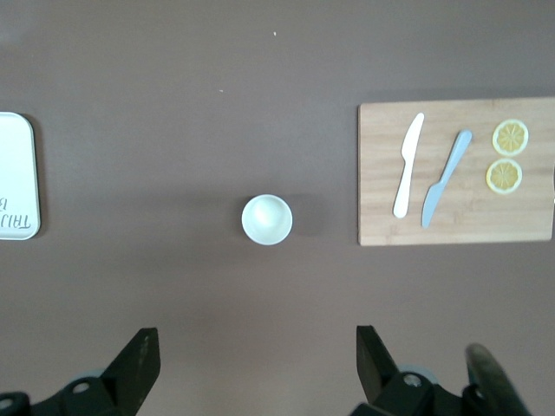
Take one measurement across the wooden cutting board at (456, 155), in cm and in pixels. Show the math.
True size: about 23.9 cm
Edges: (455, 101), (459, 243)
Size in the image = sqrt((459 - 455)^2 + (243 - 101)^2) = 142 px
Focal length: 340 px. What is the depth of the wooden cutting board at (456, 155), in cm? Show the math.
Distance = focal length * true size / size in the image = 340 * 23.9 / 142 = 57.2 cm
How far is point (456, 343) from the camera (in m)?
0.61
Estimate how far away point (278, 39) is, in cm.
54.8
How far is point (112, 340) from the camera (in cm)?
62.2
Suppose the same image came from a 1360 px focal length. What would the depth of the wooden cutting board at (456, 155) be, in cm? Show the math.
Distance = focal length * true size / size in the image = 1360 * 23.9 / 142 = 228.9 cm
